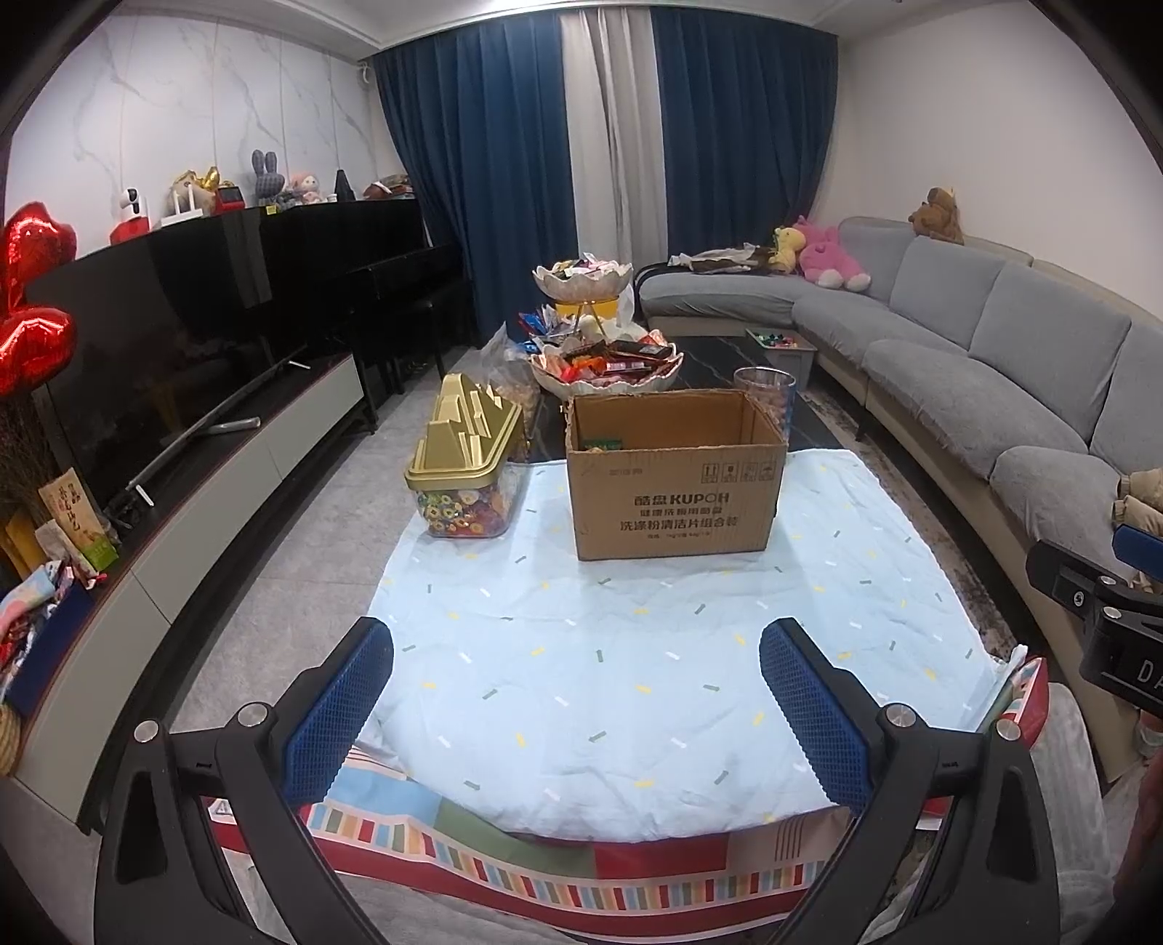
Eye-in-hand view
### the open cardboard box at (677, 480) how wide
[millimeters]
230 mm

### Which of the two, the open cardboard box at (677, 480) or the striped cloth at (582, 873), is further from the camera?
the open cardboard box

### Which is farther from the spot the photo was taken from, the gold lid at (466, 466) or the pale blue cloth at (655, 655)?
the gold lid

